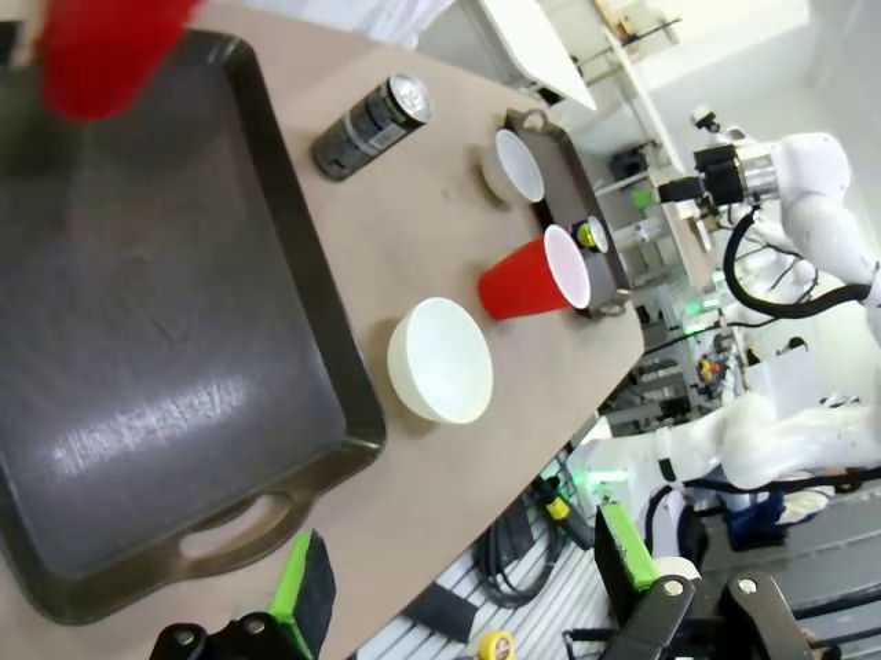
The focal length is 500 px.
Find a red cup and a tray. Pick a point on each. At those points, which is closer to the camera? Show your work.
Red cup: at (543, 278), depth ~ 52.0 cm
Tray: at (185, 381), depth ~ 29.0 cm
Depths: 29.0 < 52.0
Answer: tray
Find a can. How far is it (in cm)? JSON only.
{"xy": [395, 109], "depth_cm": 37.3}
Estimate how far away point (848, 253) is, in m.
0.48
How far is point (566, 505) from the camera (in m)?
0.81
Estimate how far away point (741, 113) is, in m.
3.97
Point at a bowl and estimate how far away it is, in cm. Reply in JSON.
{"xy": [438, 351], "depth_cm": 43.5}
